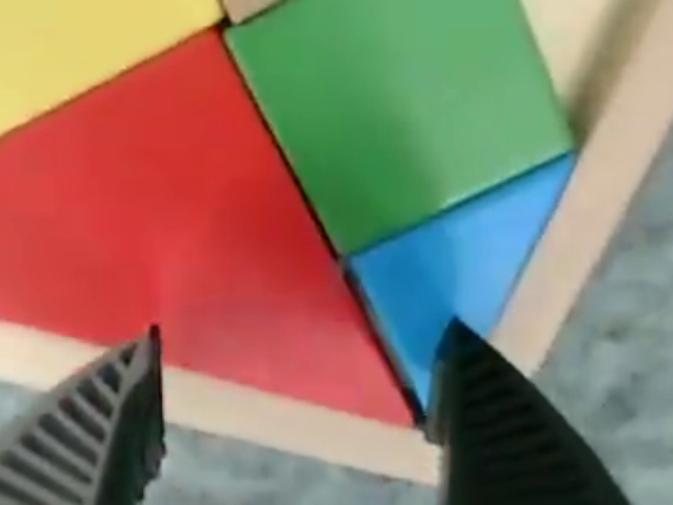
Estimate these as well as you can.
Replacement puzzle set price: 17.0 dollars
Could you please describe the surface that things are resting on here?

A light wooden frame holding flat pieces rests on a mottled grey surface.

Please tell me the depth of the green square near (398, 77) as seen from the camera. (Unit: centimeters)

It's 11.0 cm away.

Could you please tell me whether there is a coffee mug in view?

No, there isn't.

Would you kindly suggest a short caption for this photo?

Gripper over colourful puzzle pieces

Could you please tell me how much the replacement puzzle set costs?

17.0 dollars

